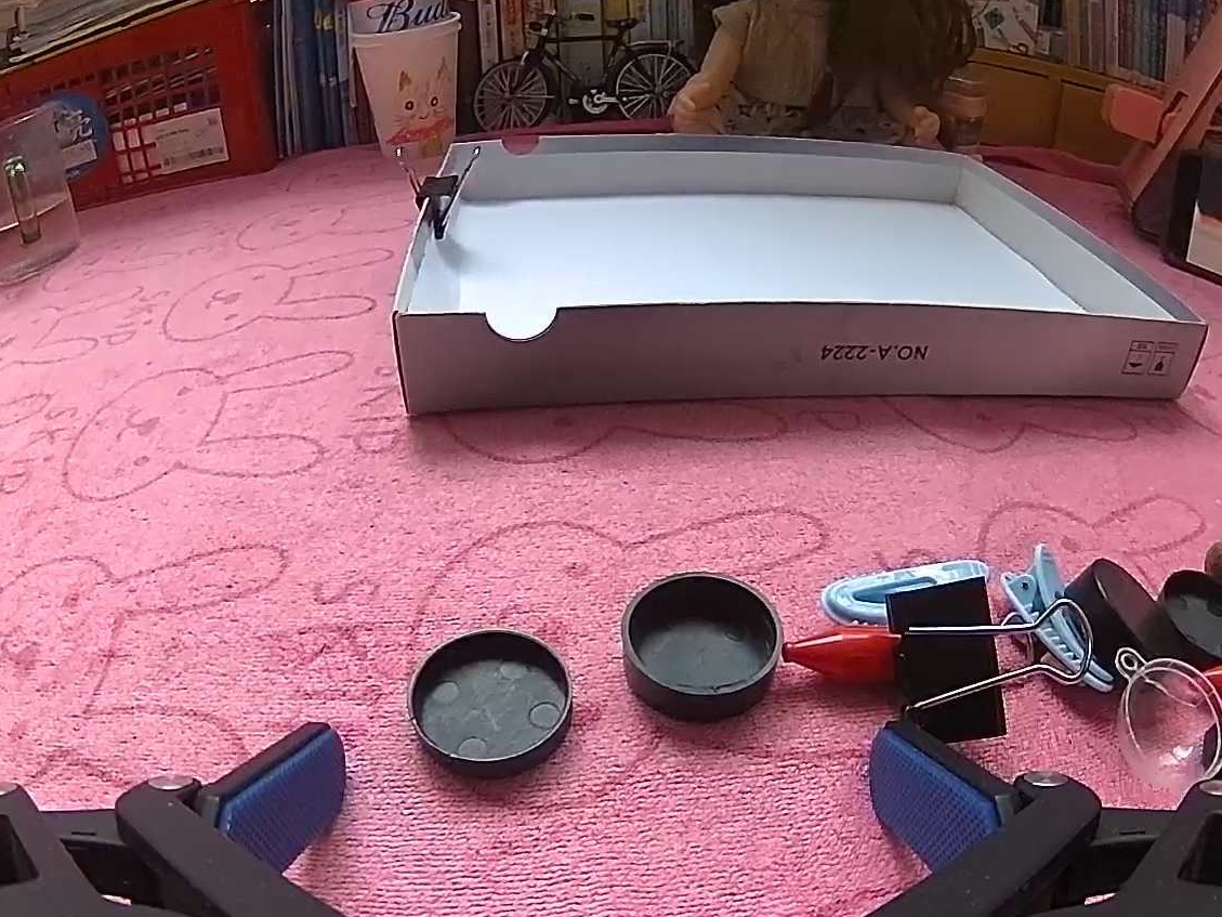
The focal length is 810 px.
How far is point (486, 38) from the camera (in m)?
0.522
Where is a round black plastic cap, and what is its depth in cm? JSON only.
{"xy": [704, 640], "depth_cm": 17.2}
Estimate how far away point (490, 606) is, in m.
0.187
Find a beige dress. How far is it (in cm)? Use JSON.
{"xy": [782, 29], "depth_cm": 45.0}
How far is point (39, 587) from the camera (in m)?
0.188
